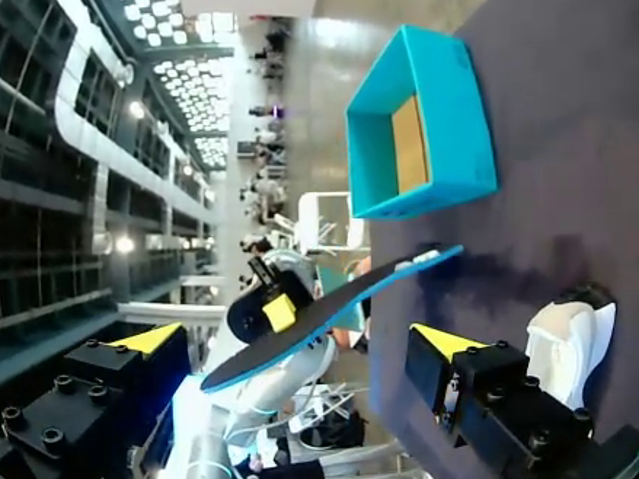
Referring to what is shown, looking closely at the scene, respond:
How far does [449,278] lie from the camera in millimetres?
586

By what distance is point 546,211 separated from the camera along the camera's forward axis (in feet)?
1.12

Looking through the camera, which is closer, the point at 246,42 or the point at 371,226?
the point at 371,226

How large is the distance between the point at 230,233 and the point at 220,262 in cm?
82.1

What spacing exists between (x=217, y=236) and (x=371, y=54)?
20.714 feet

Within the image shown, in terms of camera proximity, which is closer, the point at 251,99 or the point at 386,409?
the point at 386,409

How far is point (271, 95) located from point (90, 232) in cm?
577.6

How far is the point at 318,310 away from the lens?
10.45 inches

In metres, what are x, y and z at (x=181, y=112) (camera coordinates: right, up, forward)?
(-3.818, 3.491, 7.371)

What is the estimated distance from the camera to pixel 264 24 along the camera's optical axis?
22.046ft

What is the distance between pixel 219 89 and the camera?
7.31m

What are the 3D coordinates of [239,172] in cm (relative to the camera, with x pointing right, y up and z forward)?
(-211.5, 176.7, 780.0)

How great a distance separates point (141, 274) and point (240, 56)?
651.1 centimetres

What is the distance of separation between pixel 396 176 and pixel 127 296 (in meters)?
7.67

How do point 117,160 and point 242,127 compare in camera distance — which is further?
point 242,127

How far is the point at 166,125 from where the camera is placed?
291.64 inches

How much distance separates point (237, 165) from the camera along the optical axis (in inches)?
305.84

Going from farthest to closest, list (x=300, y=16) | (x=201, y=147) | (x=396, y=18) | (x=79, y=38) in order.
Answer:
(x=201, y=147)
(x=300, y=16)
(x=79, y=38)
(x=396, y=18)

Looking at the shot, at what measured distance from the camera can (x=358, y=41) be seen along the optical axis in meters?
3.01

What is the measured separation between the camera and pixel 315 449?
9.710 ft

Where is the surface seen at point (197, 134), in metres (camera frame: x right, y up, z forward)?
(-3.376, 2.887, 7.671)

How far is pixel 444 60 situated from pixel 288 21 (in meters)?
8.35

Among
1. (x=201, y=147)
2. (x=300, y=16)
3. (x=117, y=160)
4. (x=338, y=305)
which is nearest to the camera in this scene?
(x=338, y=305)
